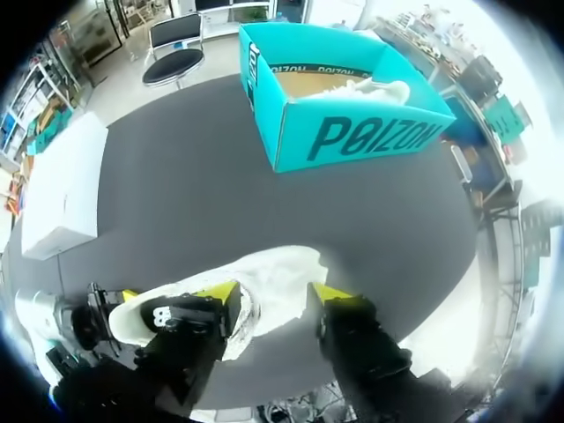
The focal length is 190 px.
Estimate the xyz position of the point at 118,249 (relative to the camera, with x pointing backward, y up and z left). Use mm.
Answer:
(-248, -67, 293)

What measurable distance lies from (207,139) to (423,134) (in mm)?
438

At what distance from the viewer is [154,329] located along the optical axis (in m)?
0.192

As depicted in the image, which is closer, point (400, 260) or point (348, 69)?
point (400, 260)

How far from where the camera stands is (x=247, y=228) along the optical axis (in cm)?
28.2

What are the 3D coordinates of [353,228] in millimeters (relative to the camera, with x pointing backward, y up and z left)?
(-296, -25, -131)

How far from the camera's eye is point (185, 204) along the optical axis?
0.282 m

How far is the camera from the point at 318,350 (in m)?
0.240

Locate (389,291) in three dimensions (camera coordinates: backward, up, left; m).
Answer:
(-0.273, -0.142, -0.206)

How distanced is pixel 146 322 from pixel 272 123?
336mm

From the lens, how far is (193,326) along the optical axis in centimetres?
7.6

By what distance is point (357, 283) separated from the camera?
0.273 meters

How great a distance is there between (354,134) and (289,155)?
103 mm

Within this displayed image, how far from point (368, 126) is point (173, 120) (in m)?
0.380

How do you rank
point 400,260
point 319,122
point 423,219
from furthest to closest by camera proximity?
point 423,219 > point 400,260 > point 319,122

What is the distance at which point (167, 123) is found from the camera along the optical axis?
1.050ft

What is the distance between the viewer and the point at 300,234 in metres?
0.286

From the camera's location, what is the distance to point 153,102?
33.6cm

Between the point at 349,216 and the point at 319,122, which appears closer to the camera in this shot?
the point at 319,122

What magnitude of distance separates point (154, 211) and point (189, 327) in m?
0.267

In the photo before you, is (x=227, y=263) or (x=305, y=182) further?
(x=305, y=182)

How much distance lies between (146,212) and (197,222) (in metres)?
0.106

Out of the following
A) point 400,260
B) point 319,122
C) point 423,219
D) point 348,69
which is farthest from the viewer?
point 348,69
